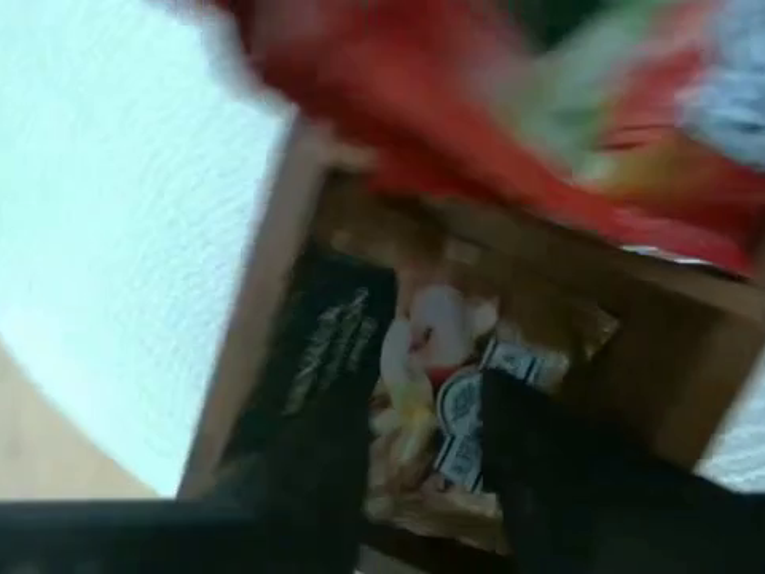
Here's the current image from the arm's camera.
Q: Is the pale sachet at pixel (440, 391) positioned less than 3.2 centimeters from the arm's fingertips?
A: Yes
